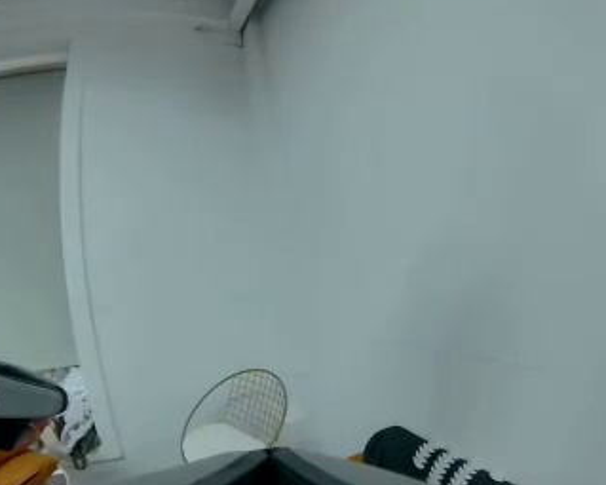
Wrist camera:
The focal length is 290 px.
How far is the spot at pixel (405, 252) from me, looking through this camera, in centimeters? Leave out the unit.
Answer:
76
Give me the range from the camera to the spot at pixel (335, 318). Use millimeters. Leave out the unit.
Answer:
1021
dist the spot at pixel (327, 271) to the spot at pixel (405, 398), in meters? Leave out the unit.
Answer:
0.52
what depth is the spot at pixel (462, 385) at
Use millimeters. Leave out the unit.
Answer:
584
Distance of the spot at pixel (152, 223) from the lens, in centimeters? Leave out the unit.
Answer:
126
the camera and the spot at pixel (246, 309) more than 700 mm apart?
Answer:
Yes
